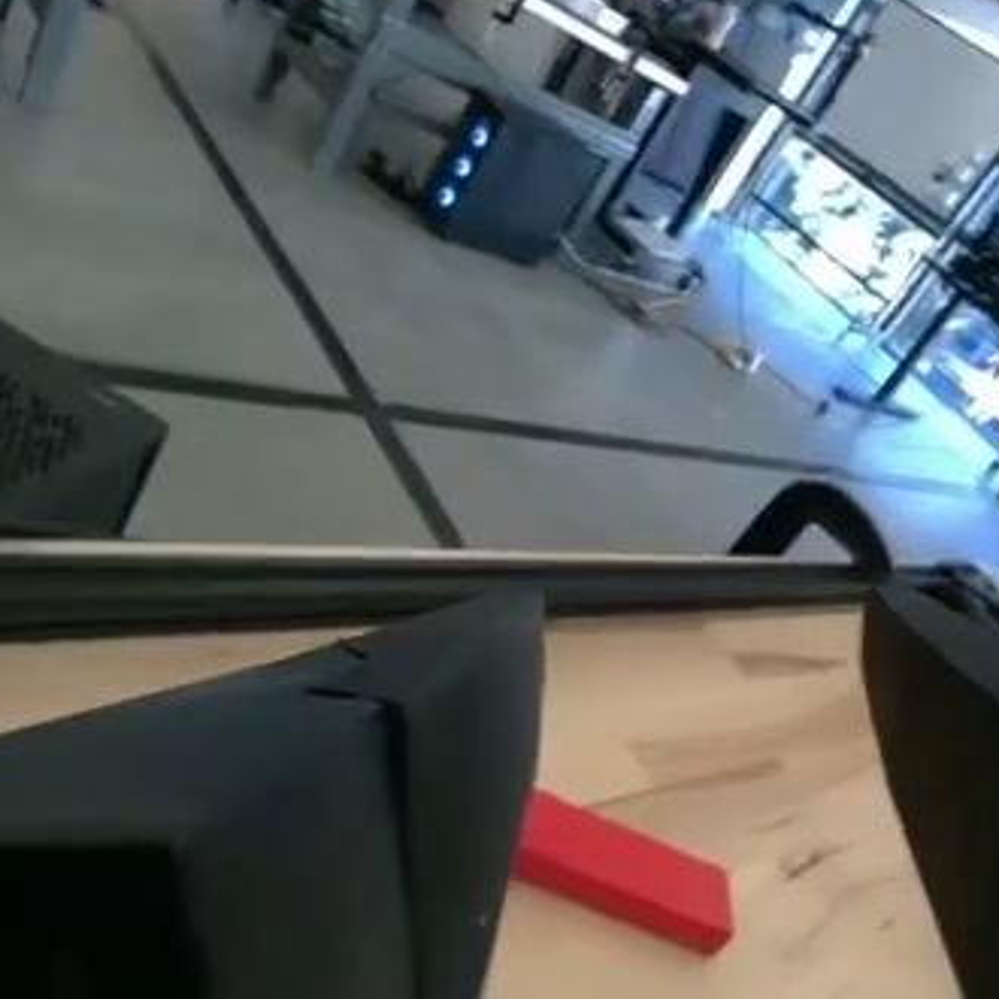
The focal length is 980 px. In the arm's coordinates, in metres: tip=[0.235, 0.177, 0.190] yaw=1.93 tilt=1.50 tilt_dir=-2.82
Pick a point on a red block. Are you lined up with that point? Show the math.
Red block: at (600, 864)
Going straight down, the gripper lands: below the picture
Gap right in the picture ≈ 0.097 m
Gap up in the picture ≈ 0.160 m
Picture right, in the arm's axes = (cos(yaw), sin(yaw)) = (cos(1.93), sin(1.93)) = (-0.352, 0.936)
Picture up, in the arm's axes = (-sin(yaw), cos(yaw)) = (-0.936, -0.352)
Move = gap right × picture right + gap up × picture up = 0.097 × (-0.352, 0.936) + 0.160 × (-0.936, -0.352) = (-0.184, 0.034) m
Target = tip + move = (0.235, 0.177) + (-0.184, 0.034) = (0.051, 0.211) m
Distance to move = √((-0.184)² + 0.034²) = 0.187 m
Lined up (within 0.02 m)? 0.187 ≥ 0.02, so no
